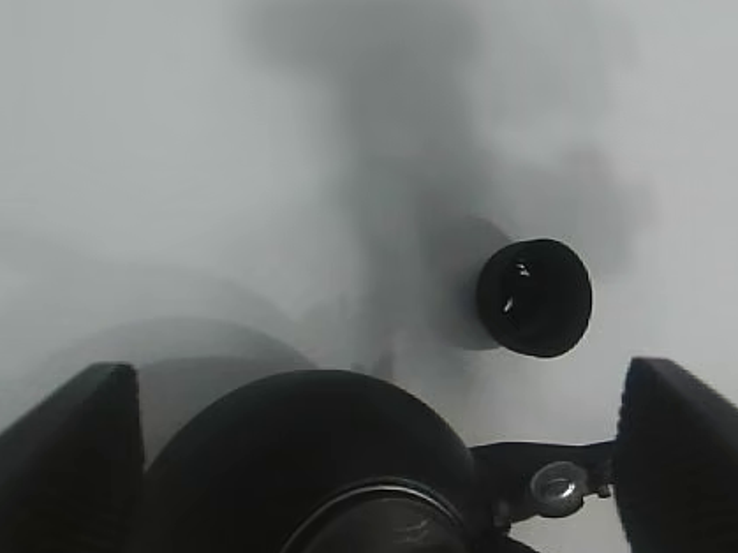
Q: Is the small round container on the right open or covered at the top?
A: It is open at the top, so you can see into it.
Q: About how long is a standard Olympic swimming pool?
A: A standard Olympic swimming pool is 50 metres long.
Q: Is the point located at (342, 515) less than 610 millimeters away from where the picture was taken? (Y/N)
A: Y.
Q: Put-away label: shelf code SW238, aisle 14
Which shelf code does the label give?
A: SW238
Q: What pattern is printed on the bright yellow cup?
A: The cup isn't yellow; it is black, and no printed pattern can be seen on it.
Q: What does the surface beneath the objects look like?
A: It is a plain, pale grey or whitish surface with soft shadows on it.
